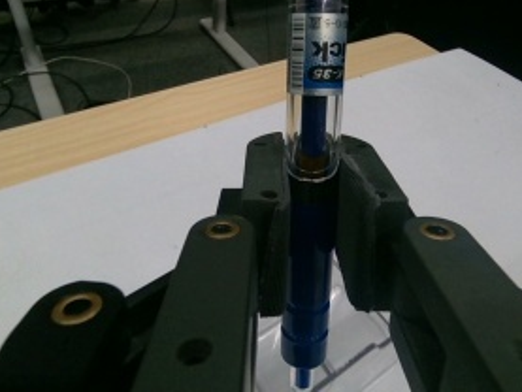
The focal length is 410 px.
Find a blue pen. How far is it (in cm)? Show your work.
Pixel: (309, 317)
Edges: (287, 162), (336, 165)
Span in pixels = sqrt((336 - 287)**2 + (165 - 162)**2) = 49 px
True span ~ 1.2 cm
Distance from the camera = focal length * true span / span in pixels = 410 * 1.2 / 49 = 10.0 cm
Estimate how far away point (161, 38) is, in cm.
169.4
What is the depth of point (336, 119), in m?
0.096
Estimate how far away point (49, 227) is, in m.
0.283
